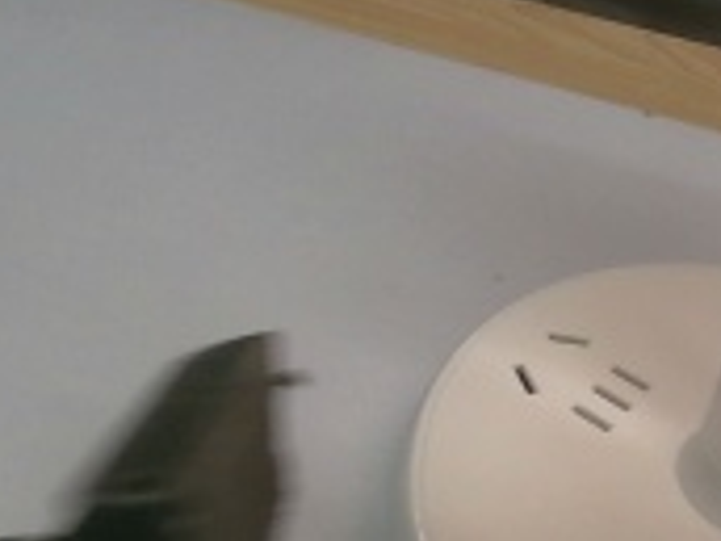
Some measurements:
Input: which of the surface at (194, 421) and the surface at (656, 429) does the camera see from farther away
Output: the surface at (656, 429)
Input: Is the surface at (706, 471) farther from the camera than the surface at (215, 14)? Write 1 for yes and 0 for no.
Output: 0
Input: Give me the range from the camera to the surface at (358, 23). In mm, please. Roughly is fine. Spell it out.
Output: three hundred seventy-three millimetres
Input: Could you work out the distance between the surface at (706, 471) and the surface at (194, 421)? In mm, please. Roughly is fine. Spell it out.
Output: ninety-two millimetres
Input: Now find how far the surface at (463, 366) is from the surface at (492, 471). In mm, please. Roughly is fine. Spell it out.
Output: twenty-four millimetres
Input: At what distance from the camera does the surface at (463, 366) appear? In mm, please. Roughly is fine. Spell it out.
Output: one hundred sixty-six millimetres
